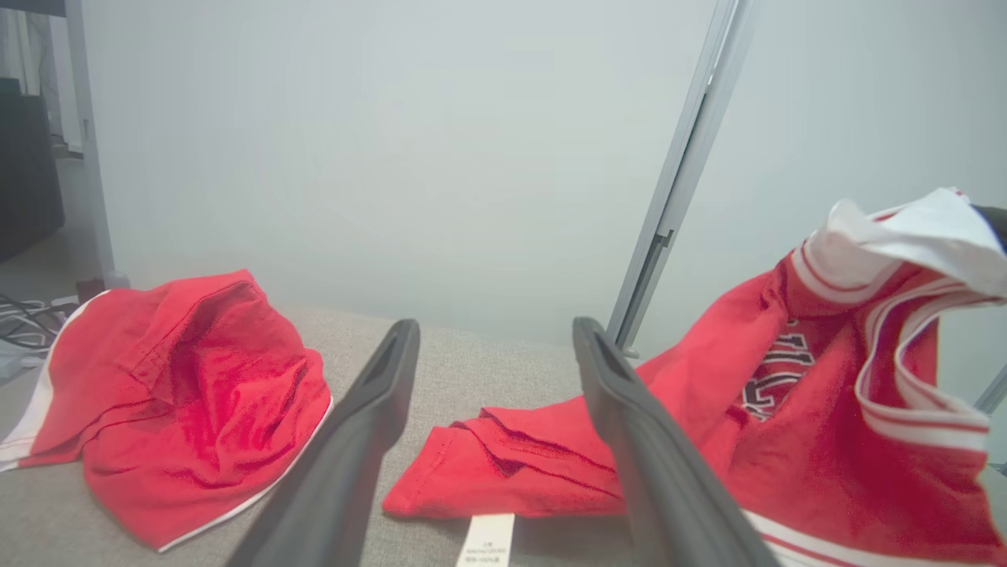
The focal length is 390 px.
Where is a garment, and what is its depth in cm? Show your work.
Location: (179, 398)
Edge pixels: (115, 517), (246, 271)
Size in the image = √((246 - 115)² + (517 - 271)²) = 279 px
Physical size ≈ 15.6 cm
Depth = focal length · physical size / size in the image = 390 · 15.6 / 279 = 21.8 cm
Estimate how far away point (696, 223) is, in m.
0.731
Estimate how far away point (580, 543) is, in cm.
23.8
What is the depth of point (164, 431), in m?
0.224
